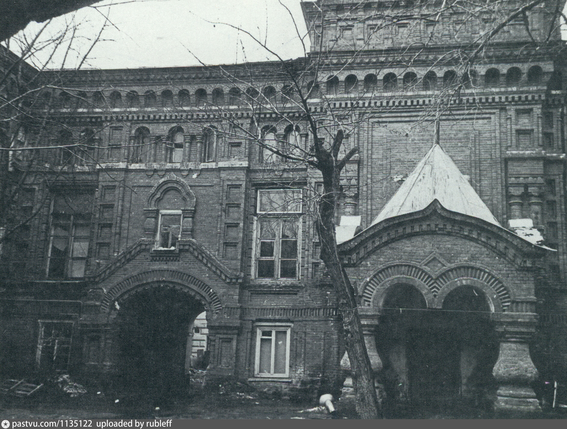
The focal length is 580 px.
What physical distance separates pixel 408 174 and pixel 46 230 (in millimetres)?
9941

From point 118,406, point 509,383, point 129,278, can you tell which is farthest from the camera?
point 129,278

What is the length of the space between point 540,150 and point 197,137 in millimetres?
8739

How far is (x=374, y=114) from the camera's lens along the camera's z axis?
13875mm

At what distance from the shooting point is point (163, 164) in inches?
620

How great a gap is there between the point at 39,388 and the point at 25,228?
14.5 feet

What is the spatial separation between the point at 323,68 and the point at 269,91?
1722 mm

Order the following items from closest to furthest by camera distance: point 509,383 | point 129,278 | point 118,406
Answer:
point 509,383, point 118,406, point 129,278

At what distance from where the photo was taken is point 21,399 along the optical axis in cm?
1351

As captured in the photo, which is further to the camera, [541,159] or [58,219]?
[58,219]

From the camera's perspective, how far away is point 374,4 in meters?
14.5

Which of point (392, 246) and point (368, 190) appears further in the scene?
point (368, 190)

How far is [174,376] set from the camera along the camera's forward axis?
54.7 ft

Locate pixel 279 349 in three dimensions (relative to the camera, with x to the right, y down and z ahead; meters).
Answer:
(-0.11, 3.40, 14.54)

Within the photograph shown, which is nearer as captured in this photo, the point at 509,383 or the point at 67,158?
the point at 509,383

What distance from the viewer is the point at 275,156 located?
1577cm

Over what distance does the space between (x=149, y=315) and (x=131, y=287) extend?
1459mm

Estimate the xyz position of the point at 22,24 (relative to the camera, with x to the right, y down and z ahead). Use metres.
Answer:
(-1.21, -0.88, 2.68)

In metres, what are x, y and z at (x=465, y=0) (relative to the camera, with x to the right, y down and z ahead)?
(2.51, -2.95, 7.95)

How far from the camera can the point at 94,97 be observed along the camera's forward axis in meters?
16.2

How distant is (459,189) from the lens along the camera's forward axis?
41.5 ft

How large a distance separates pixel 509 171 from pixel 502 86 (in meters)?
2.16

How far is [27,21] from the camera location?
8.75 ft
